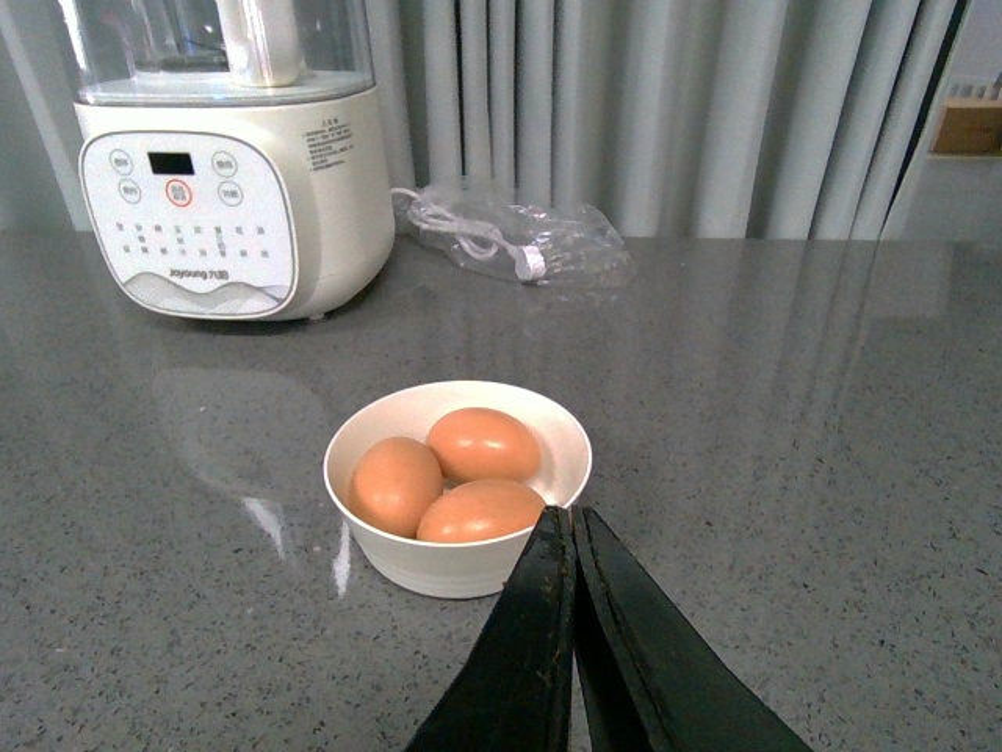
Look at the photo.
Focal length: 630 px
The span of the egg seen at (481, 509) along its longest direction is 2.0 in.
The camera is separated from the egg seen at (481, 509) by 10.1 in.
